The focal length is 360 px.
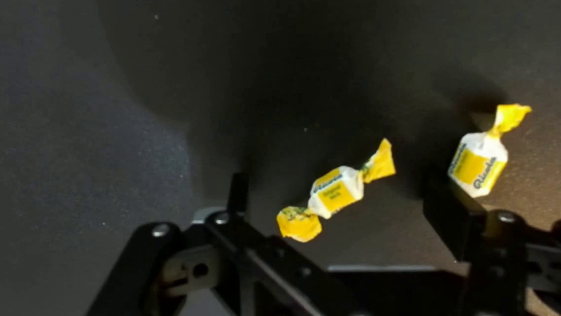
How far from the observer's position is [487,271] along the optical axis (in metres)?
0.087

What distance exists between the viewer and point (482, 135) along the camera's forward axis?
0.148 m

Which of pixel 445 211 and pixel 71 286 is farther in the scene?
pixel 71 286

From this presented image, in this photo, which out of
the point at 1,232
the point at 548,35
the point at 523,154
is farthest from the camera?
the point at 1,232

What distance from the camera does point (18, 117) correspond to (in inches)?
6.31

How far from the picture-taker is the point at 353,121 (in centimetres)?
15.6

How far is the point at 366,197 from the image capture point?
0.172 m

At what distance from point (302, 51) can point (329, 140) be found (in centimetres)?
4.0

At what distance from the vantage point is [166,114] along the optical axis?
15.8 centimetres

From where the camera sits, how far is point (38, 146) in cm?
16.6

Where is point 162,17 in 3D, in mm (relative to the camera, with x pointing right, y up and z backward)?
(-46, 55, -141)

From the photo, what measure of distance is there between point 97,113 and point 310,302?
0.131 metres

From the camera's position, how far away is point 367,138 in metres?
0.160

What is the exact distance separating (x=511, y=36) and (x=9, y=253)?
0.851 ft

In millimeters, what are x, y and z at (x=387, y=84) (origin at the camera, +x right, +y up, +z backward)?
(44, 30, -150)

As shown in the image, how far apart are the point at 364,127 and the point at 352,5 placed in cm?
5.0

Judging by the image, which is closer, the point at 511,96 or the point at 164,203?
the point at 511,96

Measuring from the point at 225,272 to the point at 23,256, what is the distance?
142mm

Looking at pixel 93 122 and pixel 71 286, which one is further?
pixel 71 286

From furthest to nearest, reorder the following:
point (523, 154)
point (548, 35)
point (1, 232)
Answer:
point (1, 232) > point (523, 154) > point (548, 35)

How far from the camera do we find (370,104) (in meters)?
0.153

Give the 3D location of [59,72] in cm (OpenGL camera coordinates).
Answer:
(-9.3, 3.6, -15.2)

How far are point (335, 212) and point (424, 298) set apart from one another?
75mm
